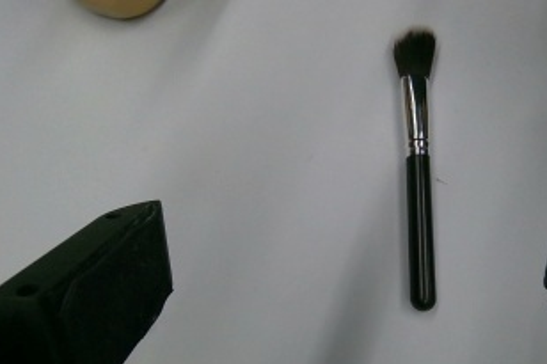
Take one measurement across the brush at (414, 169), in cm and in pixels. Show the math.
True span ≈ 14.5 cm
Opposite edges: (414, 32), (414, 308)
Span in the image = 308 - 32 = 276 px
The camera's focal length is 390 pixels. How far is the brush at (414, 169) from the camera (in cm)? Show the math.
Depth = focal length × true span / span in the image = 390 × 14.5 / 276 = 20.5 cm
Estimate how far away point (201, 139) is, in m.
0.205
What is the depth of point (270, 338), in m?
0.178
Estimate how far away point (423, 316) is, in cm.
18.2
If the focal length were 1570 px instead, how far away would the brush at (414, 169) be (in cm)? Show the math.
Depth = focal length × true span / span in the image = 1570 × 14.5 / 276 = 82.5 cm
